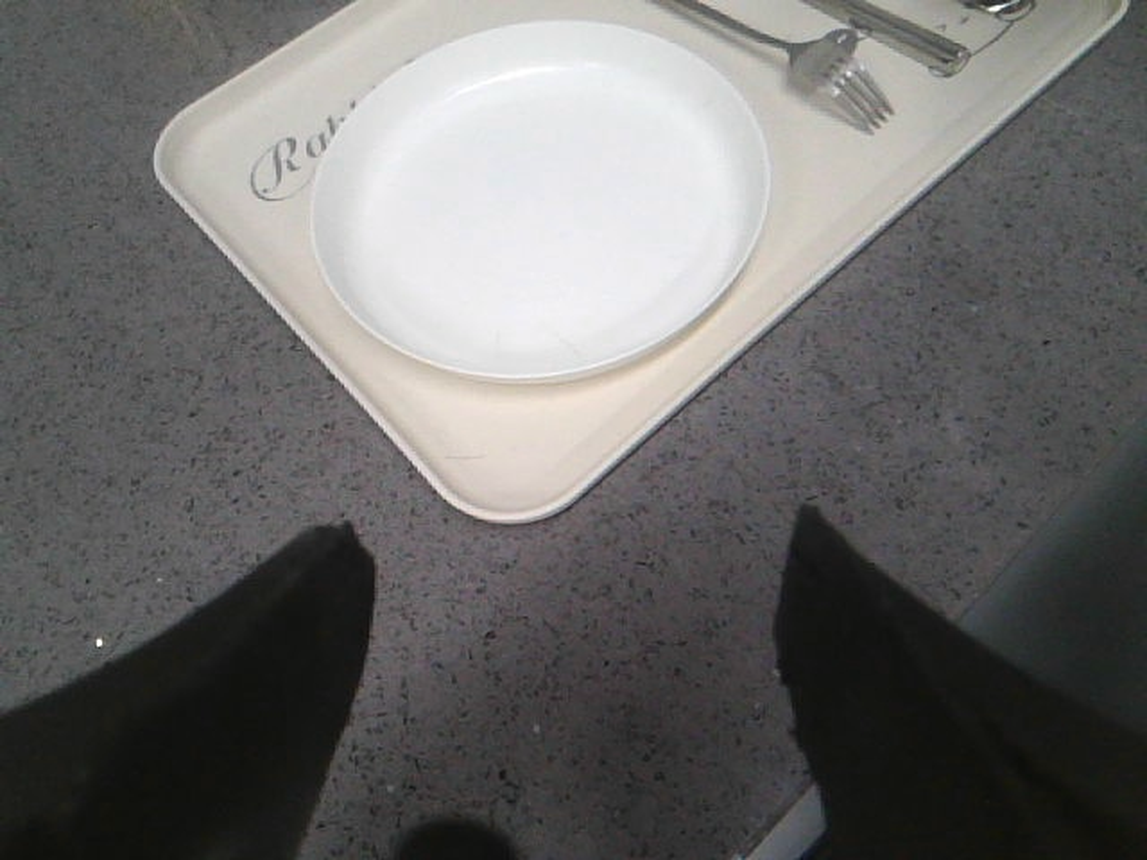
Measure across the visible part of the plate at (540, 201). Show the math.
Physical size ≈ 18.2 cm
Opposite edges: (312, 201), (766, 201)
Size in pixels = 766 - 312 = 454 px
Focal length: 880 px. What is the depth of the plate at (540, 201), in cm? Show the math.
Distance from the camera = focal length · physical size / size in pixels = 880 · 18.2 / 454 = 35.3 cm
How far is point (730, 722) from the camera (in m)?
0.266
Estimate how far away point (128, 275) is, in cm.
37.7
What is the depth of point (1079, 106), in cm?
36.7
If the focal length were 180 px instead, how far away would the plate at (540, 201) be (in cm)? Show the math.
Distance from the camera = focal length · physical size / size in pixels = 180 · 18.2 / 454 = 7.2 cm
